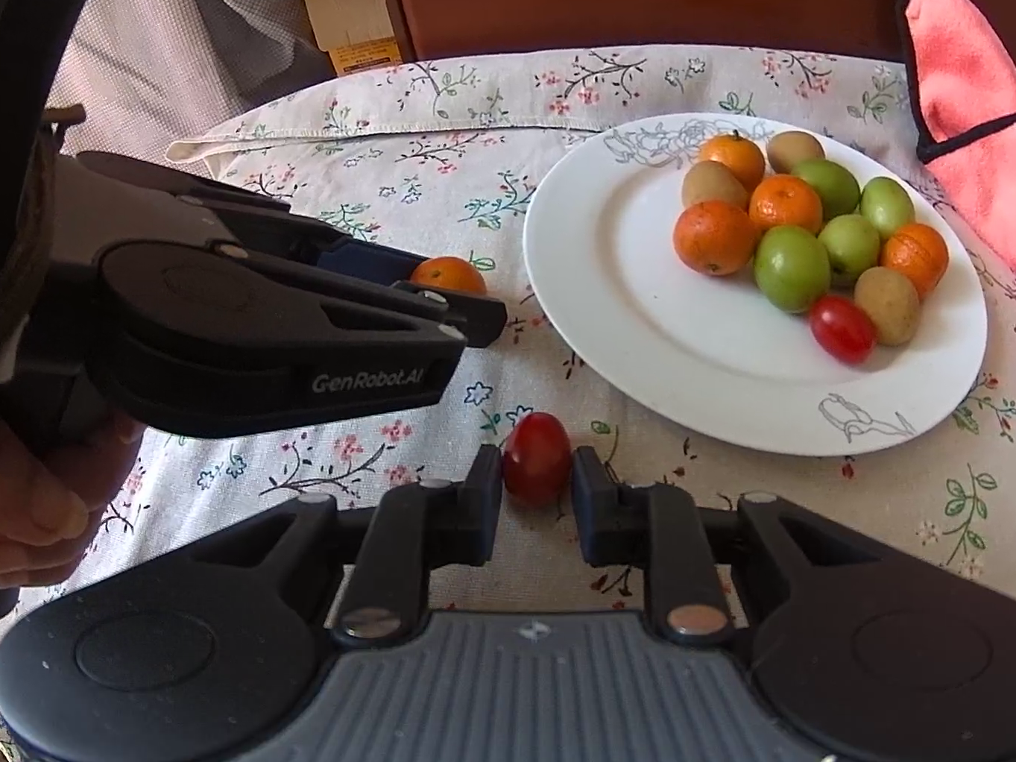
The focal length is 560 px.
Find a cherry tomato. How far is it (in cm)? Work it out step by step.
Pixel: (538, 454)
Edges: (537, 413), (537, 506)
Apparent size = 506 - 413 = 93 px
Actual size ~ 2.4 cm
Depth = focal length * actual size / apparent size = 560 * 2.4 / 93 = 14.5 cm
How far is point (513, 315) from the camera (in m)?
0.218
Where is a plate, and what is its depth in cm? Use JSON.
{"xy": [704, 350], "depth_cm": 19.0}
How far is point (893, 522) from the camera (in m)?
0.145
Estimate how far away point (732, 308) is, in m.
0.201
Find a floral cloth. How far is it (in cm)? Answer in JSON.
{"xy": [430, 158], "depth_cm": 30.4}
